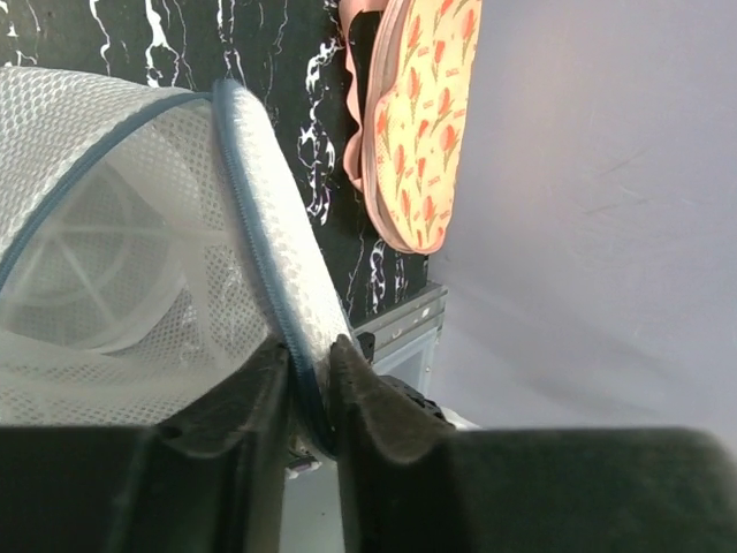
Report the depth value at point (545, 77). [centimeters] 60.3 centimeters from the camera.
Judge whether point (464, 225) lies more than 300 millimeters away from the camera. Yep
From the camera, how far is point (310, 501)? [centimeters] It's about 59.8 centimeters away.
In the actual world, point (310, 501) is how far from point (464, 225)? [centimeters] Around 41.5 centimeters.
